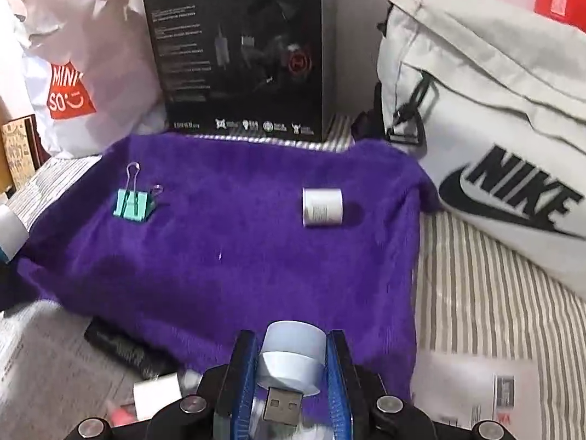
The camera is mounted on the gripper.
Which one is closer up, the teal binder clip or the black bar?

black bar

Width across the small white roll, please. Report lengths in centimetres.

3.2

What is the distance between the camera and the white charger? Report lengths in centimetres.

16.7

In terms of depth, which comes first from the camera: the Nike bag or the small pale-blue USB light?

small pale-blue USB light

